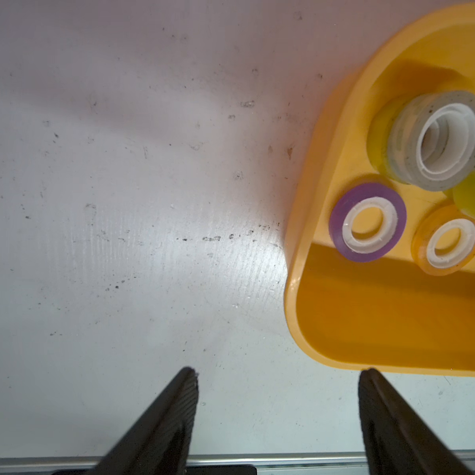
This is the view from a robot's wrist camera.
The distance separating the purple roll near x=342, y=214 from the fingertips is 4.4 in.
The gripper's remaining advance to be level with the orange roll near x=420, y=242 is 4.4 in.
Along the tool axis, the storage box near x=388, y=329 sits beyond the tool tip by 3.0 in.
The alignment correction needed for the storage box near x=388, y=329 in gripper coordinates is 3.1 in to the right and 2.0 in down.
